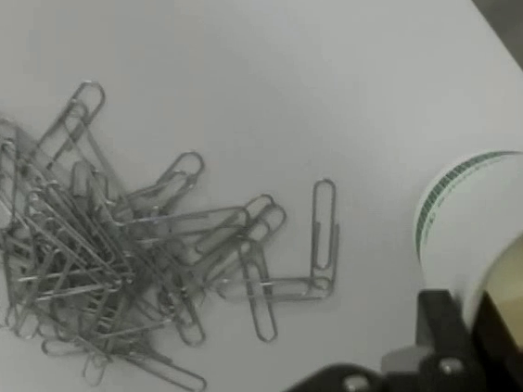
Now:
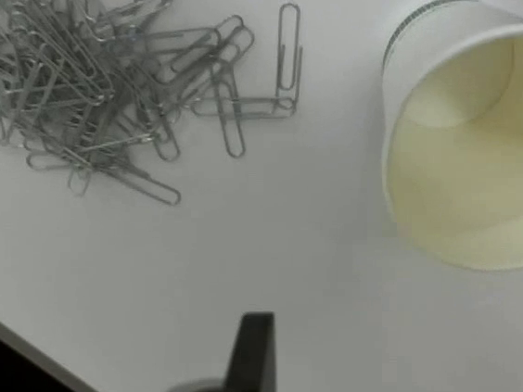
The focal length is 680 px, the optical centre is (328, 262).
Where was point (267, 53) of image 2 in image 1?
[300, 231]
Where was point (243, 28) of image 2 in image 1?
[274, 206]
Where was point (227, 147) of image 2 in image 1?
[257, 331]
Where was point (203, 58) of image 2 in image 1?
[230, 239]
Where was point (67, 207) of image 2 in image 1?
out of view
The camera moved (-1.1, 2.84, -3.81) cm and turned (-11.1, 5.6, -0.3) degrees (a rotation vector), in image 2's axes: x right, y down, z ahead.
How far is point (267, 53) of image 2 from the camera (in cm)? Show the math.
Match in image 1: (300, 231)
Lens distortion: small
Corrected for the turn = (300, 231) rotated by (11.1, -5.6, 0.3) degrees = (231, 95)
Parallax in y = 95 - 53 = 42 px
Pixels from centre = 95 - 262 = -167 px
Depth = (focal length × move down - pixels from centre × move ahead) / parallax = (680 × 2.84 - (-167) × (-3.81)) / 42 = (1931.2 - 636.27) / 42 = 1294.93 / 42 = 30.8 cm
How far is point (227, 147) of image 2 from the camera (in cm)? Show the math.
Match in image 1: (257, 331)
Lens distortion: small
Corrected for the turn = (257, 331) rotated by (11.1, -5.6, 0.3) degrees = (189, 198)
Parallax in y = 198 - 147 = 51 px
Pixels from centre = 198 - 262 = -64 px
Depth = (focal length × move down - pixels from centre × move ahead) / parallax = (680 × 2.84 - (-64) × (-3.81)) / 51 = (1931.2 - 243.84) / 51 = 1687.36 / 51 = 33.1 cm
